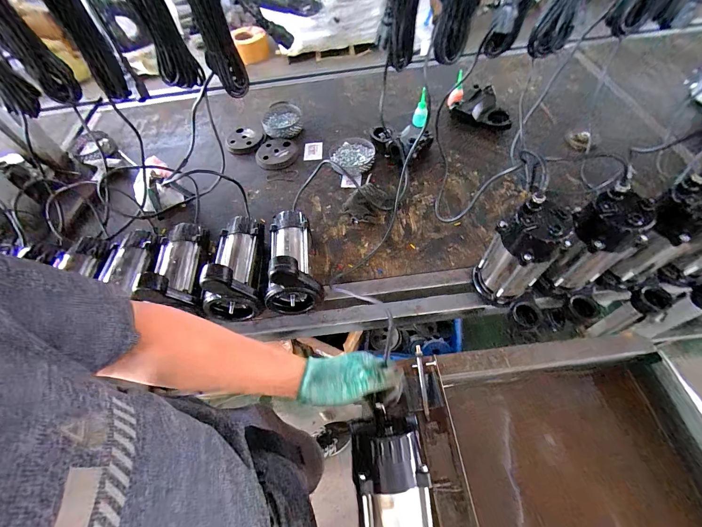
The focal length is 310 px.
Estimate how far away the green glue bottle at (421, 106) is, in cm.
101.5
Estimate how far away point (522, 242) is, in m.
0.546
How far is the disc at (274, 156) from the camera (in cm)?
99.8
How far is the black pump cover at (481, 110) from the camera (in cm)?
98.8
